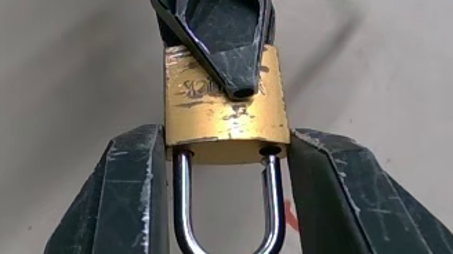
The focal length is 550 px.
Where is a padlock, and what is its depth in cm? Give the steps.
Pixel: (213, 127)
Edge pixels: (173, 163), (280, 162)
Apparent size = √((280 − 173)² + (163 − 162)²) = 107 px
Actual size ≈ 2.0 cm
Distance from the camera = focal length × actual size / apparent size = 550 × 2.0 / 107 = 10.3 cm
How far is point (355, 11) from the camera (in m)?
0.29
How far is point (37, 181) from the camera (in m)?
0.19
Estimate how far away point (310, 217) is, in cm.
8.7
